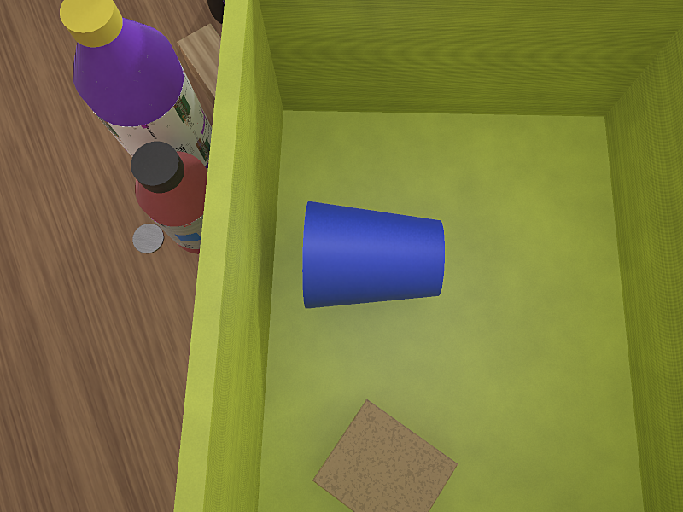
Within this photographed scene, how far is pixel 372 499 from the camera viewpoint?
0.392 m

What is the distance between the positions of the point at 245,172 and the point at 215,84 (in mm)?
155

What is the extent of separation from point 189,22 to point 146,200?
0.753ft

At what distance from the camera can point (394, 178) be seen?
1.571ft

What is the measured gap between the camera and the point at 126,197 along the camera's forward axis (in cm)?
48.2

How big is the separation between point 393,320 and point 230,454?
17.6 centimetres

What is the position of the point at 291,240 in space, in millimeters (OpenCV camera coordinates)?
(-40, -13, 466)

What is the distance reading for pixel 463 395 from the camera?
43.1 cm

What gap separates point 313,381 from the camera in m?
0.436

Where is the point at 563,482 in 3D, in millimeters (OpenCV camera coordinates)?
(160, 163, 414)

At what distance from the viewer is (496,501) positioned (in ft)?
1.350

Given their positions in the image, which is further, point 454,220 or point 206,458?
point 454,220

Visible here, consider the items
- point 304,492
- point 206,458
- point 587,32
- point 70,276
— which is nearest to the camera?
point 206,458

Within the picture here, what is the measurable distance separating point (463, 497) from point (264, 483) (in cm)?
14.3

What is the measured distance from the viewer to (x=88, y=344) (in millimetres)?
450

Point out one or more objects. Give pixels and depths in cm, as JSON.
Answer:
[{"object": "box", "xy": [384, 466], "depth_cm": 39.8}, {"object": "bottle", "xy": [134, 80], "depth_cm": 35.1}, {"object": "coin", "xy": [148, 238], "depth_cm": 47.0}]

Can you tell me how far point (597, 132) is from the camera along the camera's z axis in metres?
0.487

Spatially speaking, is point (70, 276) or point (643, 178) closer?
point (643, 178)
